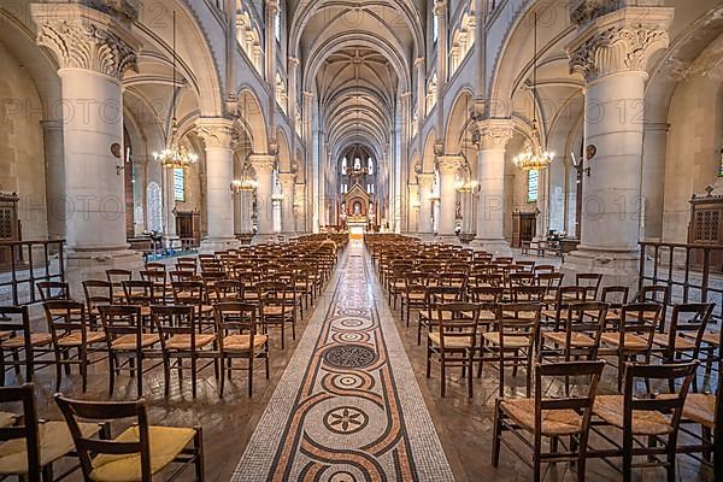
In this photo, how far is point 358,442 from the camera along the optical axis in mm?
2916

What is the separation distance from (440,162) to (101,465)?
733 inches

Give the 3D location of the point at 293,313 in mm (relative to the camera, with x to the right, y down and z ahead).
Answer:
(-1029, 1102, 5586)

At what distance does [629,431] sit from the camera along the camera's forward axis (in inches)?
85.9

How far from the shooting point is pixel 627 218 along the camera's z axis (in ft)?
21.7

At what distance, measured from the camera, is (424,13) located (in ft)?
77.0

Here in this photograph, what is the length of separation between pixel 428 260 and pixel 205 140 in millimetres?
8762

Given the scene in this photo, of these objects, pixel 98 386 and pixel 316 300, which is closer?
pixel 98 386

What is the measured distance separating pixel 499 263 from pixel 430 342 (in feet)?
15.7

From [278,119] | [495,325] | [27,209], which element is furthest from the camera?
[278,119]

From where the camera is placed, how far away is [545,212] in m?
20.8

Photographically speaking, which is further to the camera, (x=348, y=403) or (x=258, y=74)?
(x=258, y=74)

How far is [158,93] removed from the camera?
65.5 ft

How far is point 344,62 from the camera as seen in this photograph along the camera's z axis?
1454 inches

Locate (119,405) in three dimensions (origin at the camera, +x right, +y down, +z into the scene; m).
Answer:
(-1.14, 0.77, 1.74)

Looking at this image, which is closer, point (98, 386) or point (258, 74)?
point (98, 386)

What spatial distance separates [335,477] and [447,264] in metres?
5.75

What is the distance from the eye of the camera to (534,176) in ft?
78.4

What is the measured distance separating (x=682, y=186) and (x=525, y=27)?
295 inches

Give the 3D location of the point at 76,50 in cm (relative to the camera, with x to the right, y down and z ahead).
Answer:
(-491, -329, 637)

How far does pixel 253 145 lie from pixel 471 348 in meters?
17.9

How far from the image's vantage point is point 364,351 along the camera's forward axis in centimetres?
503

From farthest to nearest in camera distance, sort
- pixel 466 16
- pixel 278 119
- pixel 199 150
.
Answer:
1. pixel 199 150
2. pixel 278 119
3. pixel 466 16
